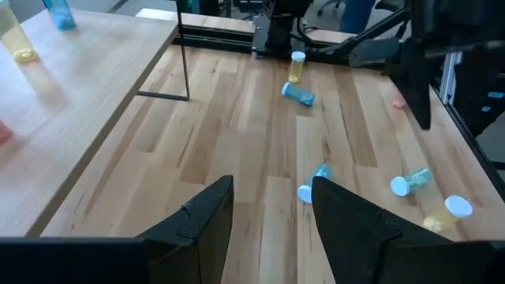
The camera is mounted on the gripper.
If the items were numbered upward starting from the bottom of the picture, which of the yellow bottle seen at x=16, y=42 or the blue bottle seen at x=305, y=188 gets the larger number?

the yellow bottle

If you extend the line from the blue bottle seen at x=305, y=188 through the yellow bottle seen at x=16, y=42 beyond the yellow bottle seen at x=16, y=42, does it keep heading right or left horizontally?

left

Someone facing the camera is told to glance toward the white cap seen at x=458, y=205. With 12 o'clock straight ahead, should they glance nearer 9 o'clock or 3 o'clock?

9 o'clock

In a left-right flipped copy of this picture, which side would the white cap seen at x=458, y=205 be on relative to the blue bottle seen at x=305, y=188, left or right?

left

Were the yellow bottle seen at x=16, y=42 exchanged with an item placed at the very middle of the picture, in which direction, right or left, would the yellow bottle seen at x=16, y=42 be carried?

right

